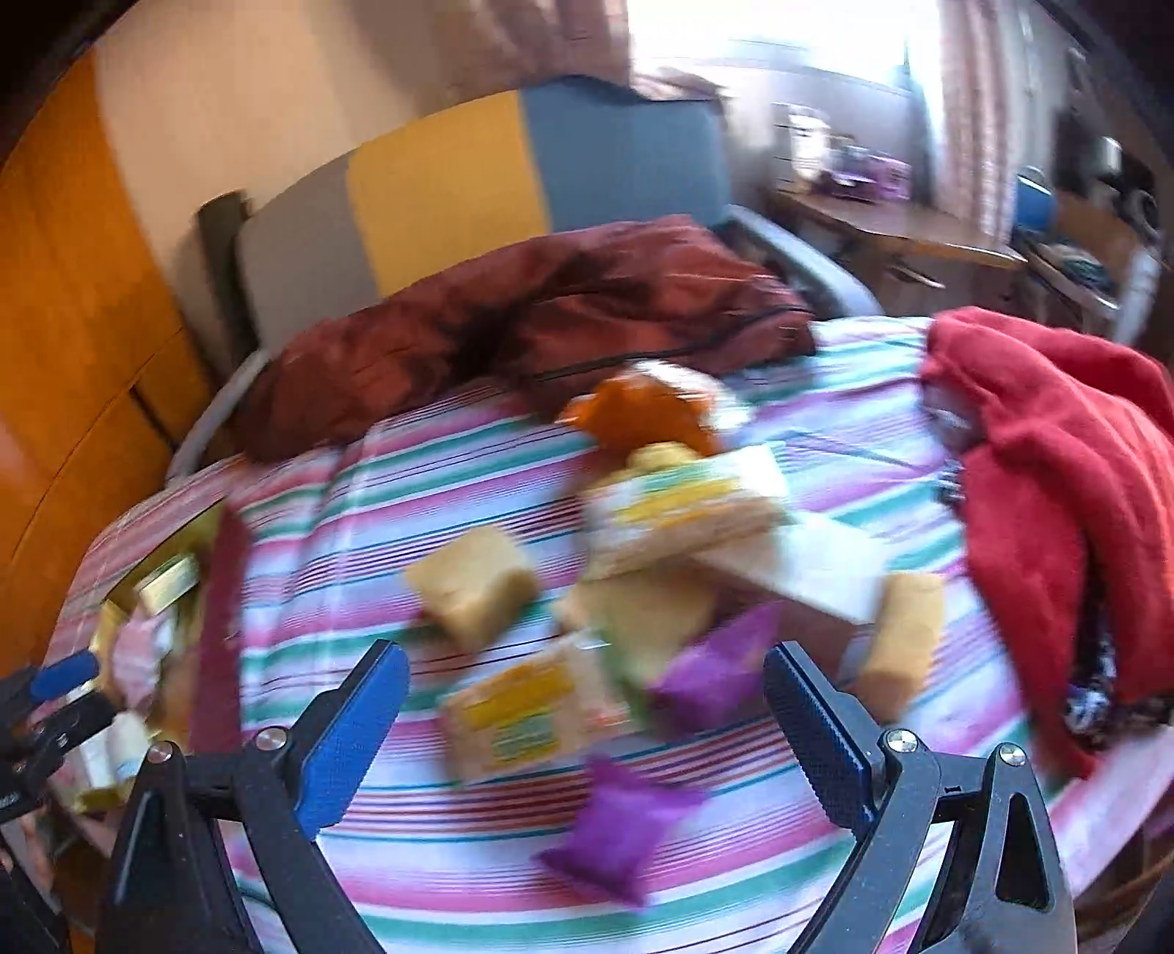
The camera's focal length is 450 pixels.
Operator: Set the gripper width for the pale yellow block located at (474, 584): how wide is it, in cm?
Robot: 6.3cm
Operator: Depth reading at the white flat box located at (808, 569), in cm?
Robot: 18.6cm
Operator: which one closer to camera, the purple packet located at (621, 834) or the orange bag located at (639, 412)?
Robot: The purple packet
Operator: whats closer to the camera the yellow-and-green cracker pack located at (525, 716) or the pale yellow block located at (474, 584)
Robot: The yellow-and-green cracker pack
